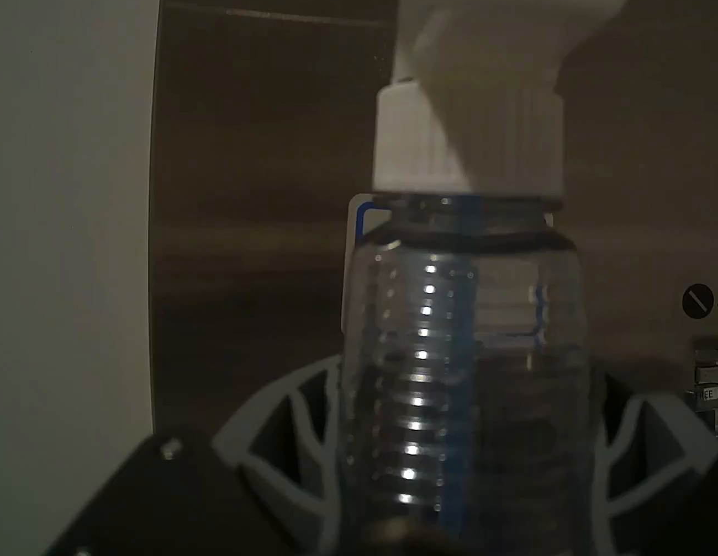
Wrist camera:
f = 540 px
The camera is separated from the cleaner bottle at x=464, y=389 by 0.079 metres.
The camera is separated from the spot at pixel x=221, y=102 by 0.216 metres.
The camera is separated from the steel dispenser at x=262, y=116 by 0.216 metres.
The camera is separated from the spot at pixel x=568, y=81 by 0.210 metres.
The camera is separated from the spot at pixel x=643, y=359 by 0.222 metres.
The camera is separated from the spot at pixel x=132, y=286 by 0.225 metres.
